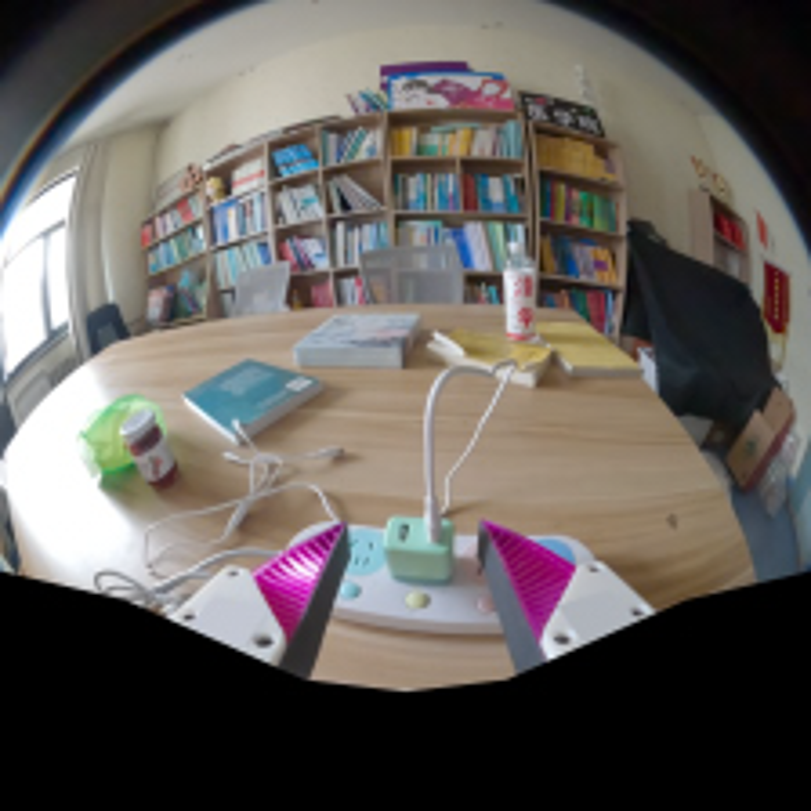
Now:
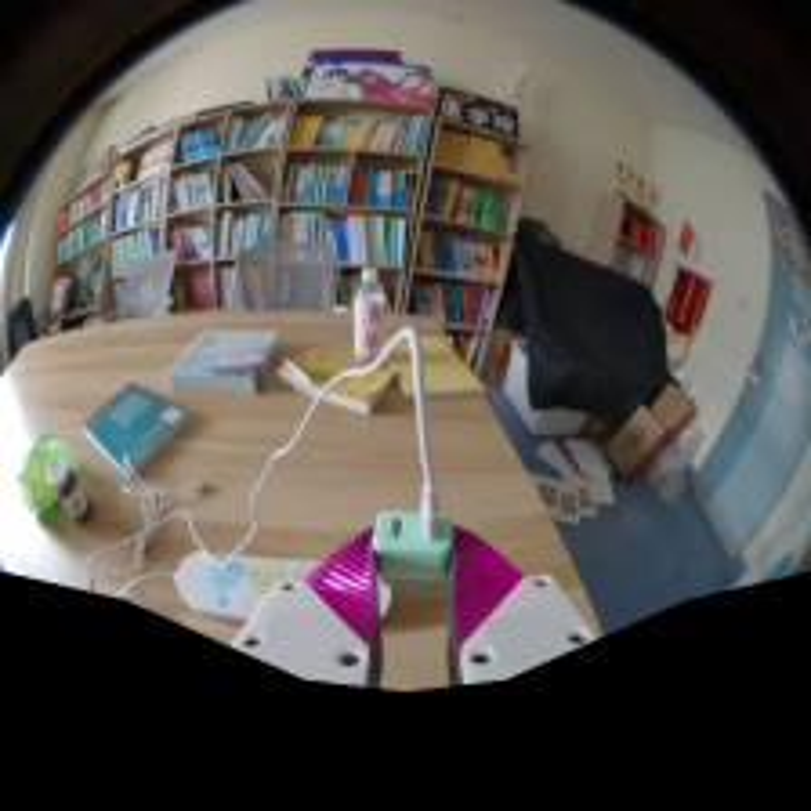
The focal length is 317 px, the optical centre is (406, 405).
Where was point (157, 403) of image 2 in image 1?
[281, 374]
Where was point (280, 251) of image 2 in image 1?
[402, 256]
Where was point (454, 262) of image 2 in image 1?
[576, 266]
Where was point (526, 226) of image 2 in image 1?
[635, 226]
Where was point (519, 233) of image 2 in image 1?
[630, 234]
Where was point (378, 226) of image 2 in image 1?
[497, 231]
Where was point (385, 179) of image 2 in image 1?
[495, 184]
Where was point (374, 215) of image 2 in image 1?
[492, 220]
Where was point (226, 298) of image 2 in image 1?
[348, 308]
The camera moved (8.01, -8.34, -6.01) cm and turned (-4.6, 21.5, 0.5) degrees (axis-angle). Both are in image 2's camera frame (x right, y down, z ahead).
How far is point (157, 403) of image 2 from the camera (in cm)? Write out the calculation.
In image 1: (281, 374)
Lens distortion: too large to triangulate
Estimated depth ≈ 45.2 cm
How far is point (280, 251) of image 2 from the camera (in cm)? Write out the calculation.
In image 1: (402, 256)
Lens distortion: too large to triangulate
Estimated depth ≈ 120.4 cm
